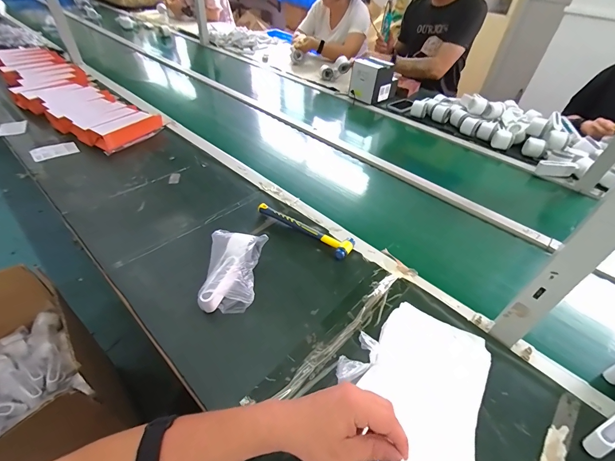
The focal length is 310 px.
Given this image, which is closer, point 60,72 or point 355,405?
point 355,405

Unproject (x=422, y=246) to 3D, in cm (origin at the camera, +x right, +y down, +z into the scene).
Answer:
(27.8, 3.9, 74.6)

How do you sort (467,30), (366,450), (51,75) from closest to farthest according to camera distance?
(366,450)
(51,75)
(467,30)

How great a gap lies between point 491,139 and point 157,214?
110.0 centimetres

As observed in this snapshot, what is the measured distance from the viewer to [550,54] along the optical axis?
6.064 ft

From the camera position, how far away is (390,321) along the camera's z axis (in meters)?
0.498

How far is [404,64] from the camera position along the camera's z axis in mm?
1386

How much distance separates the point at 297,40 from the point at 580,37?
5.104ft

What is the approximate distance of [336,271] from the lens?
63.2cm

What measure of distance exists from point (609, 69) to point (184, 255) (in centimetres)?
168.9

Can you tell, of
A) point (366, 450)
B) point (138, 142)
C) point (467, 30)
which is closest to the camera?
point (366, 450)

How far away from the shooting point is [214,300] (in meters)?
0.539

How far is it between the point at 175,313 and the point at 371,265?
0.392 metres

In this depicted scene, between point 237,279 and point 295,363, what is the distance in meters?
0.171

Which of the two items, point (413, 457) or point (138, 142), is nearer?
point (413, 457)

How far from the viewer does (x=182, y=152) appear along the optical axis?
94.9 centimetres

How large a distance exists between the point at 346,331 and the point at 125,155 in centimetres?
82.2

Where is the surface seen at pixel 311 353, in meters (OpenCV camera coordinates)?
(0.006, 0.203, 0.505)

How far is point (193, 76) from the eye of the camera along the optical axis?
1443mm

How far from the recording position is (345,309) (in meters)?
0.571

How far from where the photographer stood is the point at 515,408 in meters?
0.453

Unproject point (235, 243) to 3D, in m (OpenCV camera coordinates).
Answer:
(-0.140, 0.025, 0.600)
